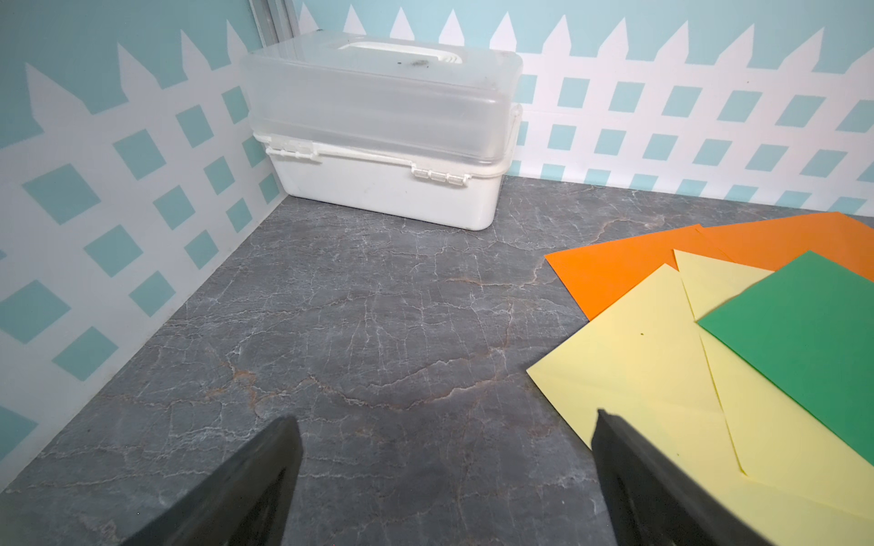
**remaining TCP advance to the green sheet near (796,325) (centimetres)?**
about 13.8 centimetres

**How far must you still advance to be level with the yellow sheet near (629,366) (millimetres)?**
about 104 millimetres

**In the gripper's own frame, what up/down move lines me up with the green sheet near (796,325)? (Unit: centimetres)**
down 6.5 centimetres

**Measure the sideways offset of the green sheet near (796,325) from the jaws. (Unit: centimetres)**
right 28.9 centimetres

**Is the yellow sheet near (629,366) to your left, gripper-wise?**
no

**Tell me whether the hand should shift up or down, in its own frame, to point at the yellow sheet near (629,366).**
down

